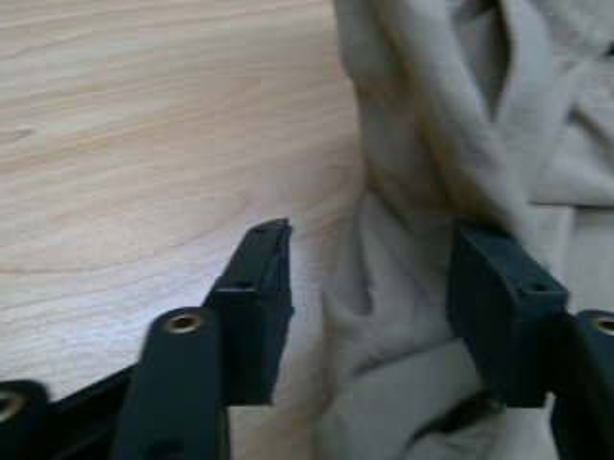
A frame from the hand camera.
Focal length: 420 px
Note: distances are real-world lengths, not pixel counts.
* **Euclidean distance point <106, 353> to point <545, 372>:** 12.7 cm.
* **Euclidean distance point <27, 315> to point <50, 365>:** 2.0 cm.
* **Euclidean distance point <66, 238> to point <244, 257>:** 9.9 cm.
